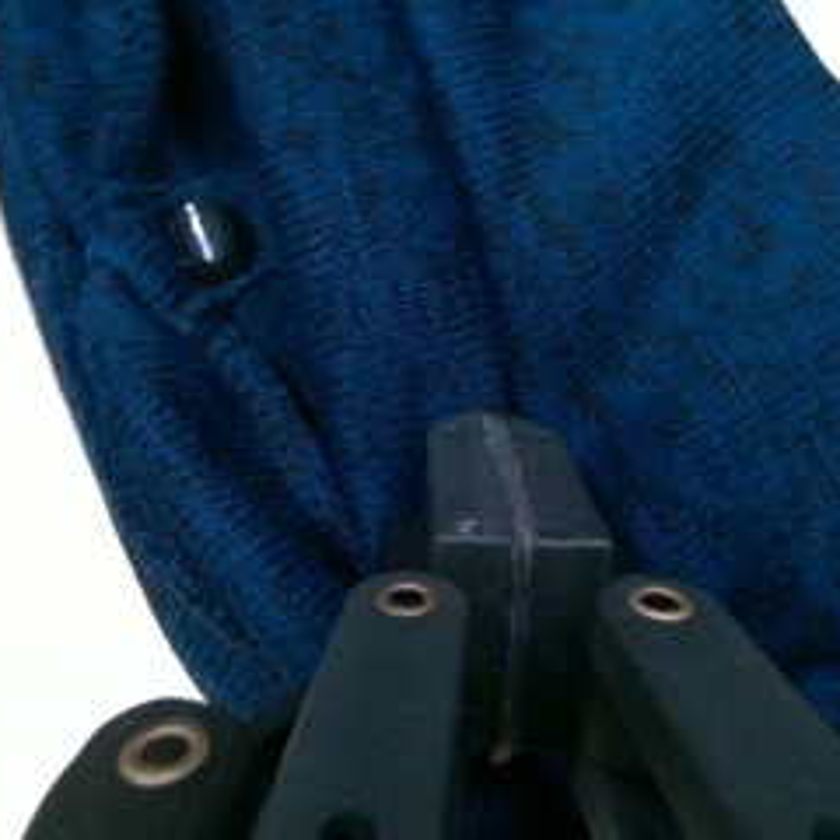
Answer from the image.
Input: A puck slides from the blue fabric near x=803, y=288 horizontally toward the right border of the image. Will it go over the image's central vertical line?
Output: No.
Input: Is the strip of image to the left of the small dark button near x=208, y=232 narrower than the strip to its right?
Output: Yes.
